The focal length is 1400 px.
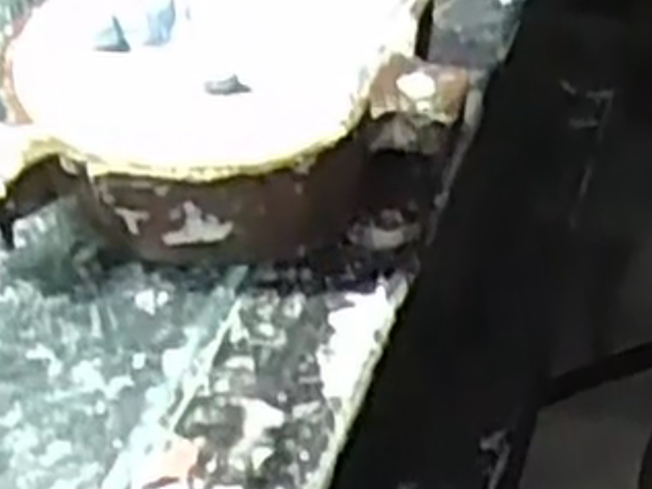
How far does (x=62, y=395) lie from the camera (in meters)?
0.26

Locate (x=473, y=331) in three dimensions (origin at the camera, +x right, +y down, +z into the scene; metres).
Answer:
(0.046, 0.027, 0.437)

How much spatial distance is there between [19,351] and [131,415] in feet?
0.09

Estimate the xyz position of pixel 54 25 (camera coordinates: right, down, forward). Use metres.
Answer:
(-0.059, -0.048, 0.310)

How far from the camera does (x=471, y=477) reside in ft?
1.35

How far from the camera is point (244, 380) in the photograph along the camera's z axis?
26.4cm

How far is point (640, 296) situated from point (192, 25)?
98.2cm

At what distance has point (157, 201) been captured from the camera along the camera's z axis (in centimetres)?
27.2

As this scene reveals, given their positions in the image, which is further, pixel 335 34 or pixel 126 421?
pixel 335 34

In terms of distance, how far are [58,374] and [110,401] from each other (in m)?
0.01

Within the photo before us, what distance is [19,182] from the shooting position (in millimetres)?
275

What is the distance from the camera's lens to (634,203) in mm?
1176

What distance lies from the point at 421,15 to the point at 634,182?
2.908 ft

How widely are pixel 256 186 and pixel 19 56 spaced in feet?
0.23

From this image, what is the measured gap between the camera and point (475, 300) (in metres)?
0.43

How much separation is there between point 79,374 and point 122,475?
0.03 metres

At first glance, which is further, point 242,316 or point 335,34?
point 335,34

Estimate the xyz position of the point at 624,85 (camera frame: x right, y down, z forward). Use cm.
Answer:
(23.2, -12.3, 107.3)

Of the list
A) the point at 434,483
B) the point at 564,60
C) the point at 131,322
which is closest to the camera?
the point at 131,322

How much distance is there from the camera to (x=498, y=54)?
344mm

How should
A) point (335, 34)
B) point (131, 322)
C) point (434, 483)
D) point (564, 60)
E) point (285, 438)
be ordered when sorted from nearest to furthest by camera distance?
point (285, 438), point (131, 322), point (335, 34), point (434, 483), point (564, 60)

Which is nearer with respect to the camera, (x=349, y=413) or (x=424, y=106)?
(x=349, y=413)

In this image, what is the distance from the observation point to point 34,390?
265mm
